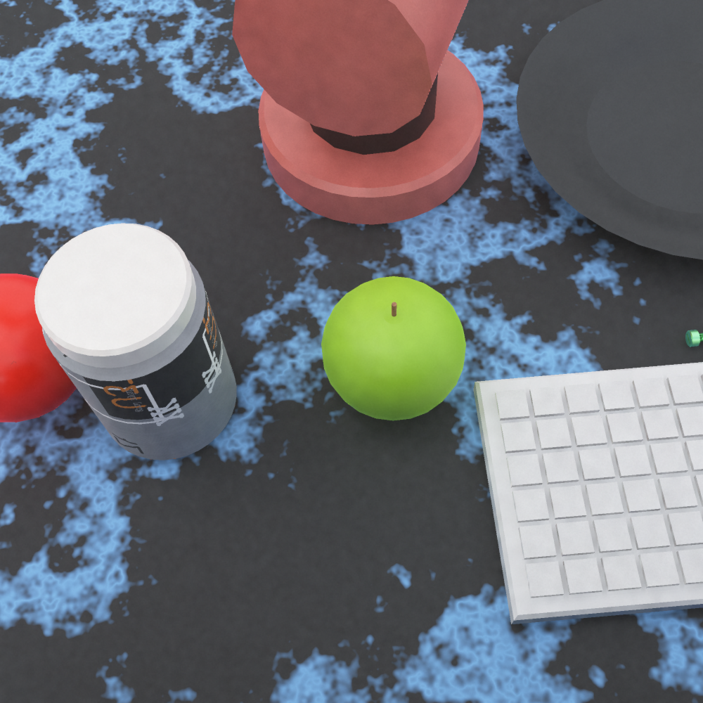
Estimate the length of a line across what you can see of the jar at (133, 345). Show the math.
Actual size ≈ 7.4 cm
Endpoints: (76, 386), (206, 294)
Size in the image = √((206 − 76)² + (386 − 294)²) = 159 px
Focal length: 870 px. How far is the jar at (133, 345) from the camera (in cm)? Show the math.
Distance = focal length × actual size / size in the image = 870 × 7.4 / 159 = 40.5 cm
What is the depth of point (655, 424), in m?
0.464
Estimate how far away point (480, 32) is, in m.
0.630
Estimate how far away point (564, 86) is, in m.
0.587
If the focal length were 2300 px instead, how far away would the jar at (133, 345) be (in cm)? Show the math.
Distance = focal length × actual size / size in the image = 2300 × 7.4 / 159 = 107.0 cm
